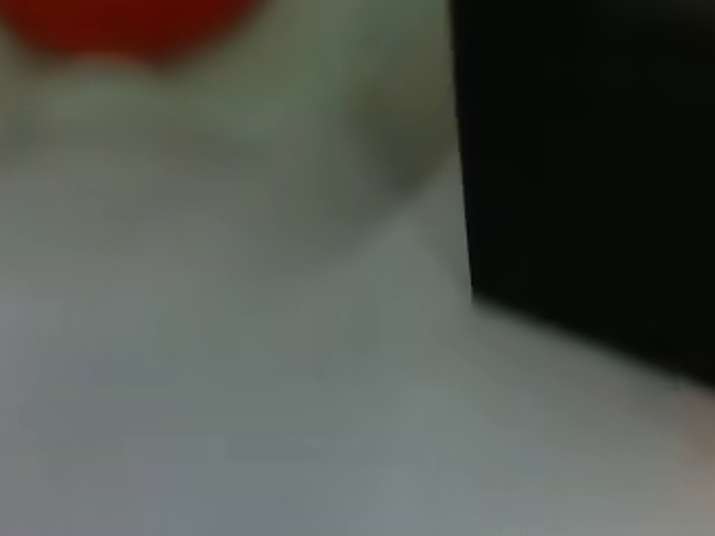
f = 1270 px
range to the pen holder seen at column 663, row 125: 0.23 meters.
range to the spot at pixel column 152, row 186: 0.34 meters.
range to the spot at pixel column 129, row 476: 0.30 meters.
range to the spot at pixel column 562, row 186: 0.26 meters.
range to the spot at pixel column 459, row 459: 0.29 meters.
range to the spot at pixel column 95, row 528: 0.29 meters.
